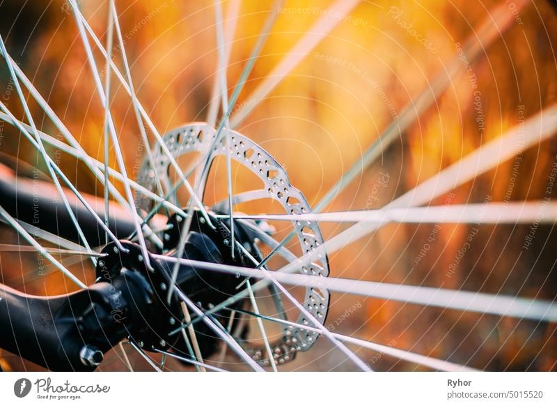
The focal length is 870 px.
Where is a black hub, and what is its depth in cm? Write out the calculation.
Location: (190, 280)
Endpoints: (126, 325), (243, 227)
Apparent size = sqrt((243 - 126)^2 + (325 - 227)^2) = 153 px
Actual size ≈ 7.9 cm
Depth = focal length * actual size / apparent size = 870 * 7.9 / 153 = 44.9 cm
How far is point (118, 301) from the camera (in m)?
0.437
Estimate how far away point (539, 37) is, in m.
0.495
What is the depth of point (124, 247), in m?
0.441
